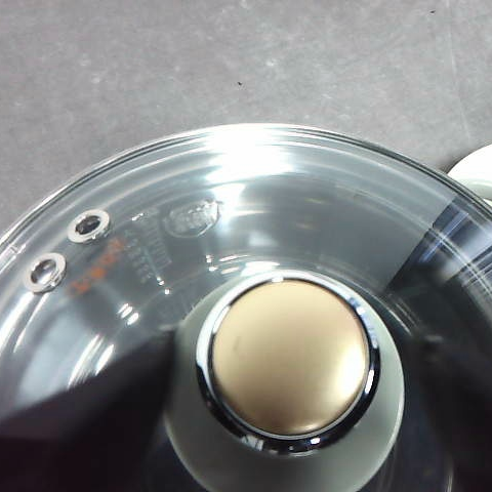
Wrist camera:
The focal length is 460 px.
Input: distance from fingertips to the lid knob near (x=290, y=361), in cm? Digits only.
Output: 1.8
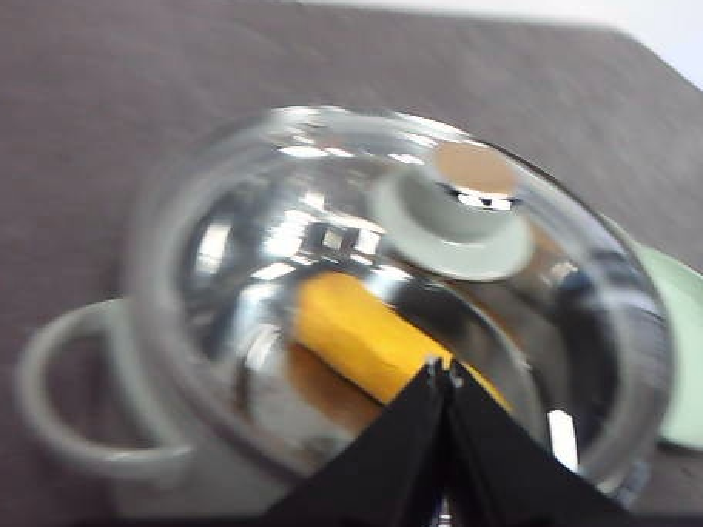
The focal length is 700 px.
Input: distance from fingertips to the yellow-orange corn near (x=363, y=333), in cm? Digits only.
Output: 22.9
